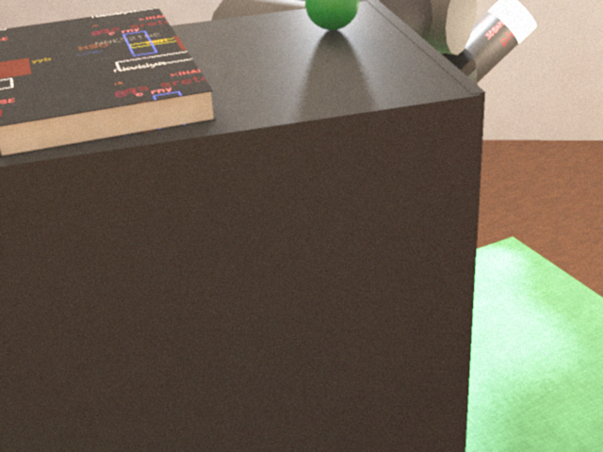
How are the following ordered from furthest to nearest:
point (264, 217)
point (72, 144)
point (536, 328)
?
point (536, 328)
point (264, 217)
point (72, 144)

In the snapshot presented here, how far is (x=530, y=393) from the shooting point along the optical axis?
1238mm

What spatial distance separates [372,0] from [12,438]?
563 millimetres

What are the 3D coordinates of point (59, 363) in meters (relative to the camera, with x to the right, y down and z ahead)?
(-0.200, 0.114, 0.747)

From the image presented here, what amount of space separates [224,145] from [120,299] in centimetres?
15.7

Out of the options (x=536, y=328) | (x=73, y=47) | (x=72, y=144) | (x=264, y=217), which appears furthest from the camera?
(x=536, y=328)

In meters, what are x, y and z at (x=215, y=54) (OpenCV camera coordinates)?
(-0.080, -0.160, 0.838)

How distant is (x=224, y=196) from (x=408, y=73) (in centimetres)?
19.5

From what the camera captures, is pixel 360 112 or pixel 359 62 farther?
pixel 359 62

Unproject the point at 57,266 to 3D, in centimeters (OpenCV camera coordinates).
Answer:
(-19.1, 3.2, 70.3)

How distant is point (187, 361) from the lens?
0.778 m

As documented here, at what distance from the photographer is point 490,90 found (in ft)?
12.933

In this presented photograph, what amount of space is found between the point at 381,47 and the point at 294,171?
0.611ft

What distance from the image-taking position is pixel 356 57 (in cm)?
81.0

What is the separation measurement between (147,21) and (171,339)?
0.306 m

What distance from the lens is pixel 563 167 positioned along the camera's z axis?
149.39 inches

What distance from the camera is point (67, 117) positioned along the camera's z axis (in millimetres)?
668

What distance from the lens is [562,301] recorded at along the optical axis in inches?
55.77

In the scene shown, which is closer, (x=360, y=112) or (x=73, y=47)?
(x=360, y=112)

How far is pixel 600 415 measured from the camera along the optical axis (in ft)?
3.912

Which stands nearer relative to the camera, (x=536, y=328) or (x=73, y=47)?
(x=73, y=47)

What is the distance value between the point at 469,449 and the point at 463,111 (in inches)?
22.71

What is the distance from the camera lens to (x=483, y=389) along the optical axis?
4.099ft
